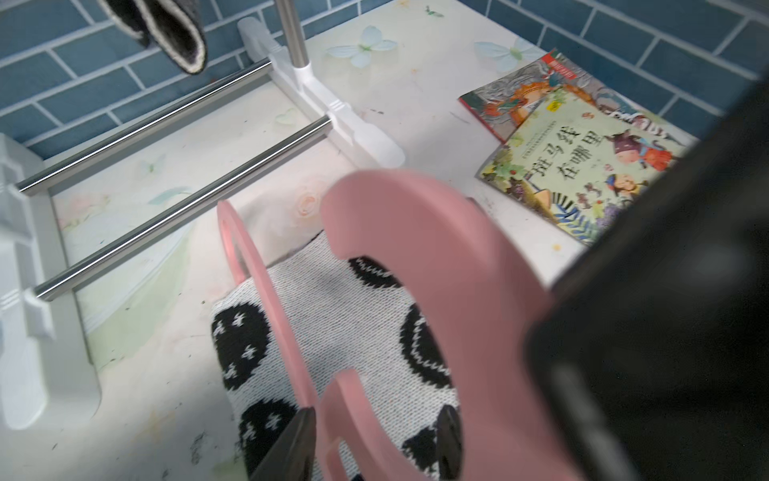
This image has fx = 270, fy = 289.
Do we move right or left to line up with the scarf at column 357, row 308?
left
Tell me the along-axis distance from the gripper's tips to the scarf at column 357, row 308. No need to be exact.
102 mm
